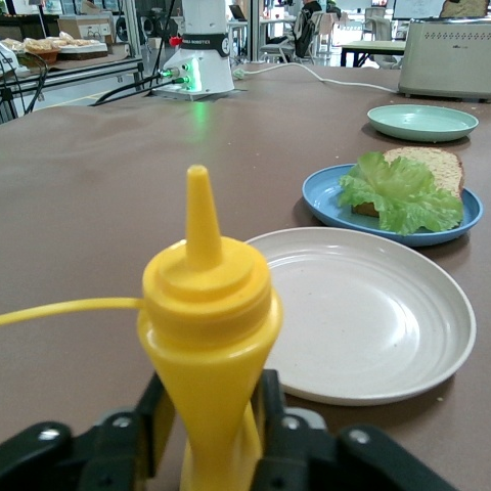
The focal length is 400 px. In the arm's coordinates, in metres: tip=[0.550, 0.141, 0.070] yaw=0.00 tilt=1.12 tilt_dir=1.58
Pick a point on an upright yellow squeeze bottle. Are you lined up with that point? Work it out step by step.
Upright yellow squeeze bottle: at (210, 308)
Going straight down, the gripper lands at: (228, 487)
Gap right in the picture ≈ 0.003 m
Gap up in the picture ≈ -0.026 m, ignoring height (the point only appears above the landing spot because of the viewpoint)
Picture right, in the arm's axes = (cos(yaw), sin(yaw)) = (cos(0.00), sin(0.00)) = (1.000, 0.000)
Picture up, in the arm's axes = (-sin(yaw), cos(yaw)) = (0.000, 1.000)
Move = gap right × picture right + gap up × picture up = 0.003 × (1.000, 0.000) + (-0.026) × (0.000, 1.000) = (0.003, -0.026) m
New position = tip + move = (0.550, 0.141) + (0.003, -0.026) = (0.553, 0.115) m
Distance to move = √(0.003² + (-0.026)²) = 0.026 m
Lined up (within 0.02 m)? 0.026 ≥ 0.02, so no
